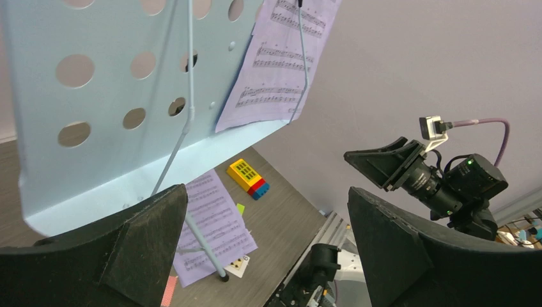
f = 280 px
1. Tell me if the spot at pixel (x=45, y=295) is farther away than the rack at (x=96, y=96).
no
2. Tell me if the spot at pixel (x=114, y=183) is farther away than the spot at pixel (x=211, y=222).
no
3. Tell me if the spot at pixel (x=206, y=220) is farther away than the spot at pixel (x=80, y=130).
yes
